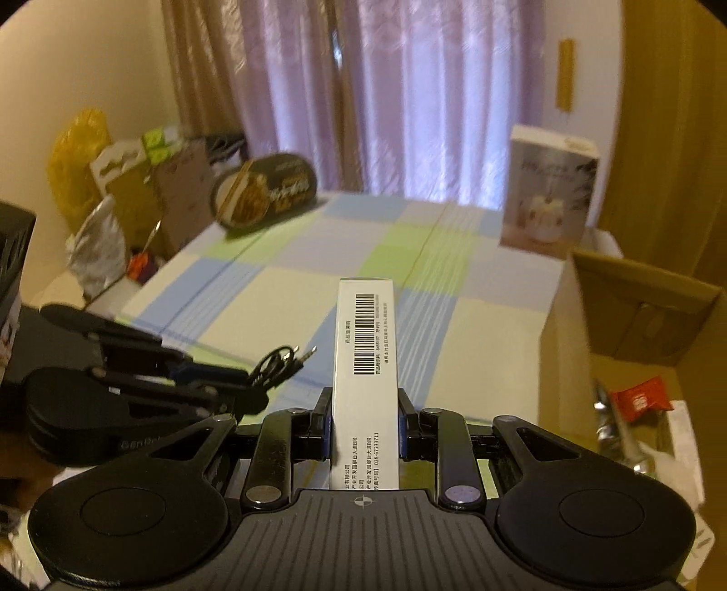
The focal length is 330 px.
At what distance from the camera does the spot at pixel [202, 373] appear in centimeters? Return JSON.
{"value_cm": 18.6}
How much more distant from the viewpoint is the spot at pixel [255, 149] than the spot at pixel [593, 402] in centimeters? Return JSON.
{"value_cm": 135.2}
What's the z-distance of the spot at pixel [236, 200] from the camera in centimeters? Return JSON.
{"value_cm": 55.4}
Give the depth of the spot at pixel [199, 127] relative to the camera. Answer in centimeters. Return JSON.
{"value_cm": 151.4}
